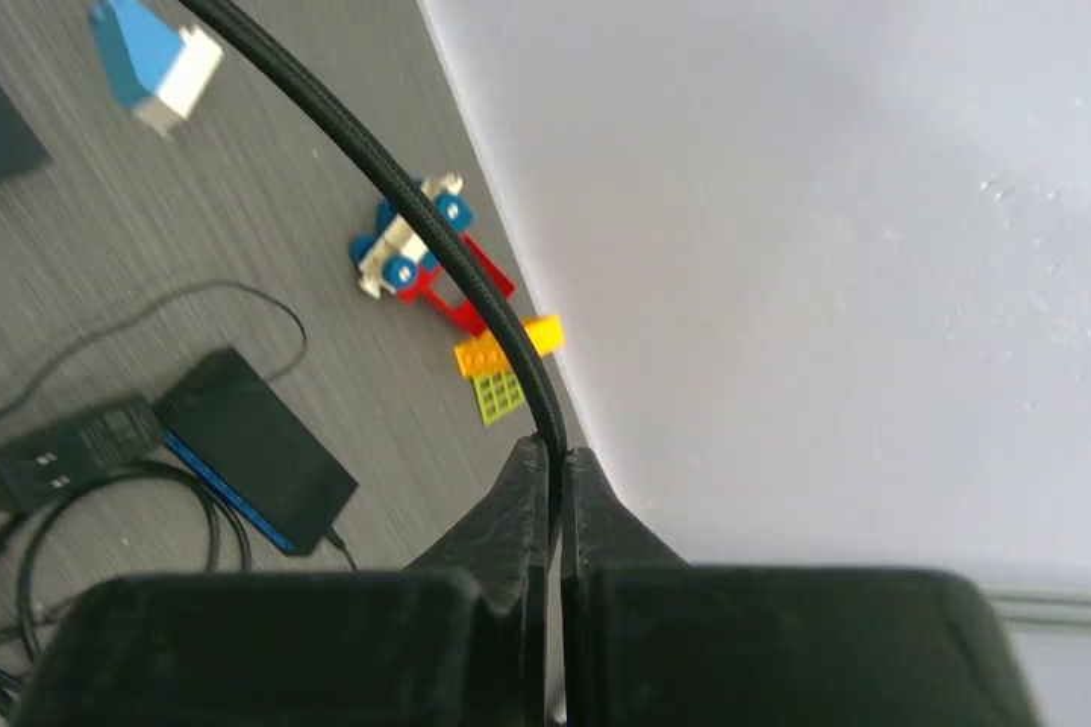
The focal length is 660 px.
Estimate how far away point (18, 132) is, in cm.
33.8
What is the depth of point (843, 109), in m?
0.567
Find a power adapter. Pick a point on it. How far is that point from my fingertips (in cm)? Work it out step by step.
Where the fingertips would meet: pixel (557, 451), depth ≈ 14.9 cm
Power adapter: pixel (67, 453), depth ≈ 32.1 cm
Forward = object depth − fingertip depth = 32.1 − 14.9 = 17.2 cm
Right of the fingertips ≈ -24.7 cm
Down from the fingertips ≈ 2.3 cm
Total distance = √(forward² + right² + down²) = √(17.2² + (-24.7)² + 2.3²) = 30.2 cm
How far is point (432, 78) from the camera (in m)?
0.657
